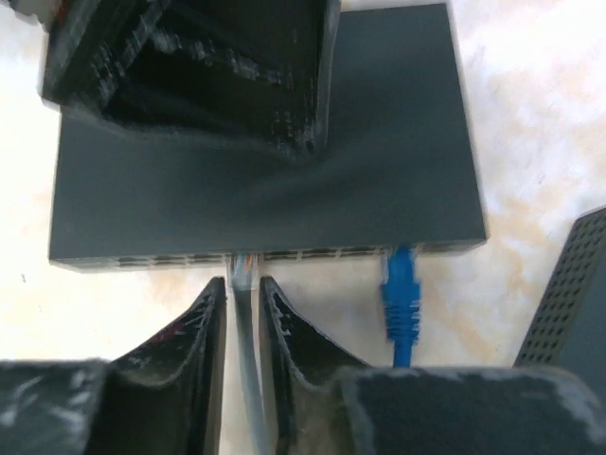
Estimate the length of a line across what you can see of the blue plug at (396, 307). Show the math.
Physical span ≈ 1.2 cm
Edge pixels: (384, 309), (419, 304)
Span in pixels = sqrt((419 - 384)^2 + (309 - 304)^2) = 35 px
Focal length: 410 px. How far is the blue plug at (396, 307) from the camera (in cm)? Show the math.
Distance from the camera = focal length * physical span / span in pixels = 410 * 1.2 / 35 = 14.1 cm
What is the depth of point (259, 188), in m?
0.15
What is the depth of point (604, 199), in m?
0.16
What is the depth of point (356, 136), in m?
0.15
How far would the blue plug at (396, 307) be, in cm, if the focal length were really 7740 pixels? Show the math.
Distance from the camera = focal length * physical span / span in pixels = 7740 * 1.2 / 35 = 265.4 cm
